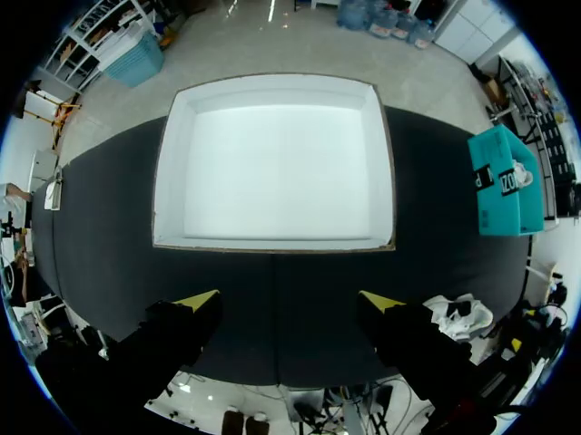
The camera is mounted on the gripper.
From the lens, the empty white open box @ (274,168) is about 13.8 inches away.
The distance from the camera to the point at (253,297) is 13.8 inches.
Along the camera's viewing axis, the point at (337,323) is 13.7 inches out.
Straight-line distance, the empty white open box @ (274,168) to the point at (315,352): 15.6 inches.
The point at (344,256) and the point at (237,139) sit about 12.3 inches from each other.
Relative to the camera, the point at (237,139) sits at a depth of 13.8 inches.
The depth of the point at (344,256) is 13.8 inches.
